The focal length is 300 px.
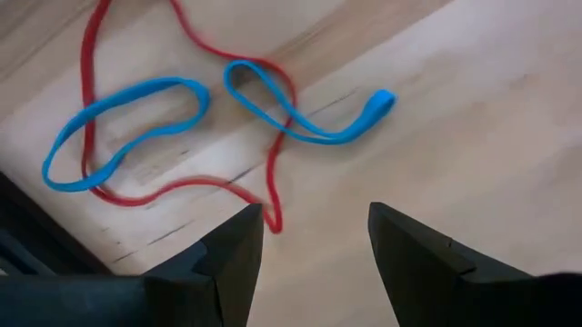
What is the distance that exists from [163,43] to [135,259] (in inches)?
4.53

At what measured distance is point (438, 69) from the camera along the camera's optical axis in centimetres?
12.4

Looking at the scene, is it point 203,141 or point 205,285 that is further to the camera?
point 203,141

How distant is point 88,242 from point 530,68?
0.23 m

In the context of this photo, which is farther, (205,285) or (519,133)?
(519,133)

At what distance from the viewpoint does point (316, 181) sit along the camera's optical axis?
14.4 centimetres

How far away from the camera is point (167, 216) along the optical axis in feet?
0.49

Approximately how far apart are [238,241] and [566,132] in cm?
16.1

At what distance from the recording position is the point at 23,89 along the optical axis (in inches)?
4.85

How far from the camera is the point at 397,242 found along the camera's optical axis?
83 millimetres

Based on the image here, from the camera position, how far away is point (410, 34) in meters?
0.12

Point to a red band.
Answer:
[87, 83]

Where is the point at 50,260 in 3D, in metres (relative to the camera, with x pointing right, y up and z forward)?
(-0.123, -0.048, 0.147)

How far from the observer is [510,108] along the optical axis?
0.13 meters

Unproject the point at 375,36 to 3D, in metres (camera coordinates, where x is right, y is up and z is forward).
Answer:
(0.033, 0.052, 0.119)

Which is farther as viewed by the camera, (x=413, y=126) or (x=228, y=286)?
(x=413, y=126)

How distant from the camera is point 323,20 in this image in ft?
0.38

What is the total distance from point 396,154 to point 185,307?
118 millimetres
